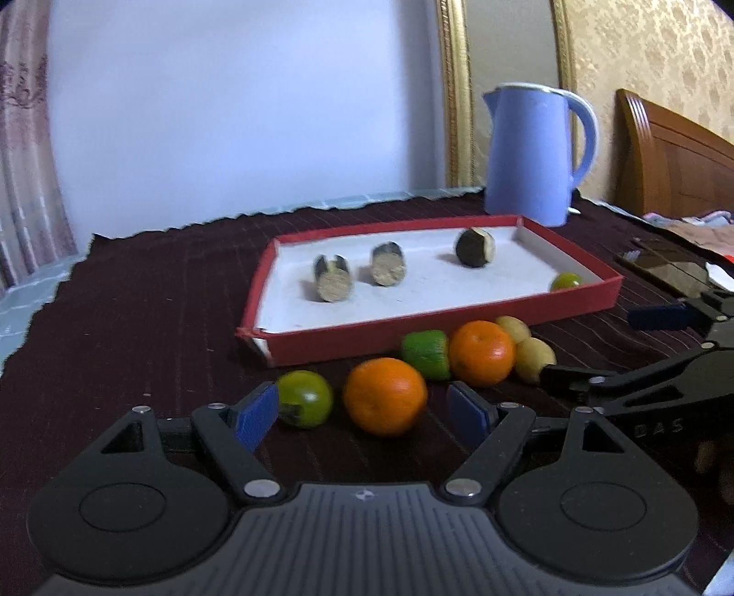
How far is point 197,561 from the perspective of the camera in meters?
0.038

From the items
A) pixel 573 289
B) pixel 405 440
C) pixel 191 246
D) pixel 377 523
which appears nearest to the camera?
pixel 377 523

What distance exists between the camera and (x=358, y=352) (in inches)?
9.02

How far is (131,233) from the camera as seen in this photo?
0.877 meters

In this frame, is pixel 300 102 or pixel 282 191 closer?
pixel 300 102

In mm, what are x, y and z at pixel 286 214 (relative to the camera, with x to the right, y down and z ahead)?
(-136, -163, 589)

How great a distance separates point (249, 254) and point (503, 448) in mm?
416

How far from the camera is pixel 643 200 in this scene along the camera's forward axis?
75.4 centimetres

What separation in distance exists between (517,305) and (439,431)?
11.3cm

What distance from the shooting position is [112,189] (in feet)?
2.623

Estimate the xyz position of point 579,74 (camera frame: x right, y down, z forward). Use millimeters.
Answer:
(650, -694, 702)

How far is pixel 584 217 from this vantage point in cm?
51.8

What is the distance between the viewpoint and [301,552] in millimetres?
44

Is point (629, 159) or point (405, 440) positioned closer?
point (405, 440)

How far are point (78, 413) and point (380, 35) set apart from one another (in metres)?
0.982

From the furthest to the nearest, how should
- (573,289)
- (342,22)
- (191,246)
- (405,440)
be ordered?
(342,22)
(191,246)
(573,289)
(405,440)

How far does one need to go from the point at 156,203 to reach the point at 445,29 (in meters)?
0.919

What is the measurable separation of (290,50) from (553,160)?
0.706 m

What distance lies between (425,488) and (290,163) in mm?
925

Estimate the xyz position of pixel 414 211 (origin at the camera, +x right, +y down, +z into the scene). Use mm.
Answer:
(87, -158, 557)

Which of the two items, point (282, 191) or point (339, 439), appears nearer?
point (339, 439)

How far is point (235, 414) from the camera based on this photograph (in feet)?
0.333

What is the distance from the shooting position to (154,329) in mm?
282
